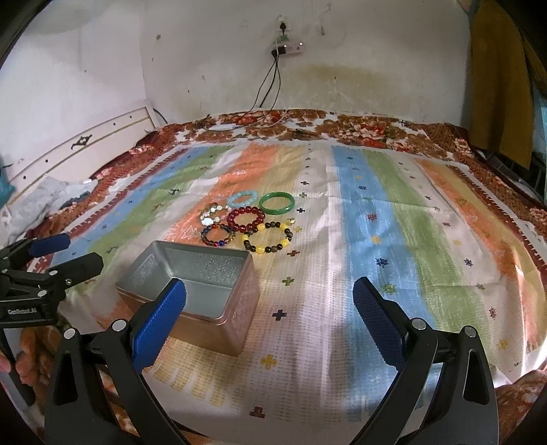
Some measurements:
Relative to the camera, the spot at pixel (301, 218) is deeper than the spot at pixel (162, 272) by 13 centimetres.
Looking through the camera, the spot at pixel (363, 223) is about 36 centimetres away.
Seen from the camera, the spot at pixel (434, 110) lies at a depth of 80 centimetres.
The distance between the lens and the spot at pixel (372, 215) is 38 centimetres.
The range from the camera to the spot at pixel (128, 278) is 20 centimetres.
